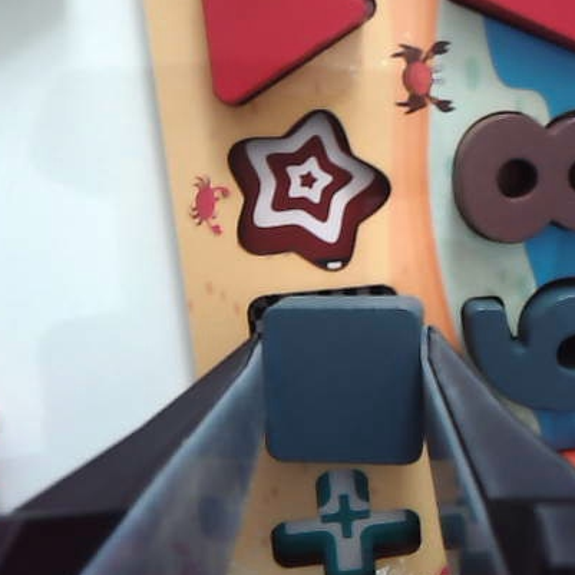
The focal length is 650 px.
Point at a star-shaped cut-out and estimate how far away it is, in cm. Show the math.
Pixel: (309, 188)
Edge pixels: (302, 117), (320, 268)
Span in the image = √((320 − 302)² + (268 − 117)²) = 152 px
Physical span ≈ 3.3 cm
Depth = focal length × physical span ÷ span in the image = 650 × 3.3 ÷ 152 = 14.1 cm
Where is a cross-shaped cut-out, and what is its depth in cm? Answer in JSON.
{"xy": [341, 525], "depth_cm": 15.8}
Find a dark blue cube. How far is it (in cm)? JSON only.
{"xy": [346, 380], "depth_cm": 11.3}
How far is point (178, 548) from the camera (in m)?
0.07
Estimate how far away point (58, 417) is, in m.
0.14
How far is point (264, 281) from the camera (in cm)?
14.2
